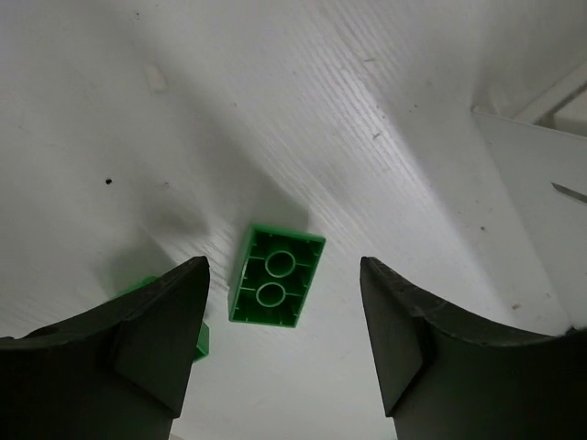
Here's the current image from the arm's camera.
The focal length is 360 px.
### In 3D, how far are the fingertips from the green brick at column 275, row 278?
1.2 cm

